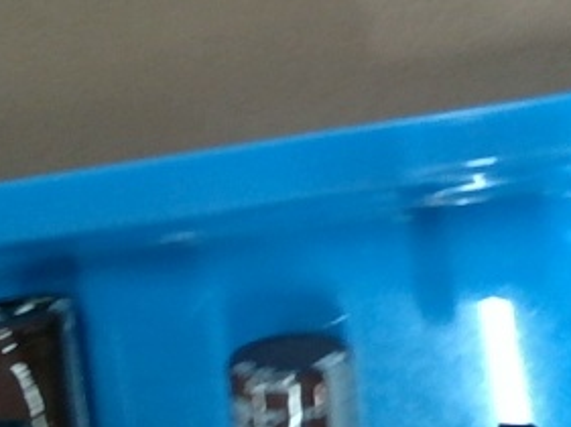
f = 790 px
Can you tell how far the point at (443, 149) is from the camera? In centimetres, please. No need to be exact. It's 16 centimetres away.
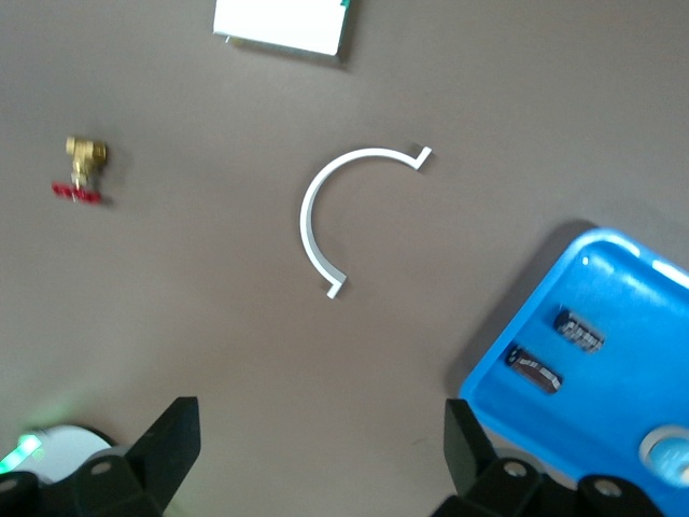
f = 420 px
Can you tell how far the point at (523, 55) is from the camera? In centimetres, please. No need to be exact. It's 43 centimetres away.
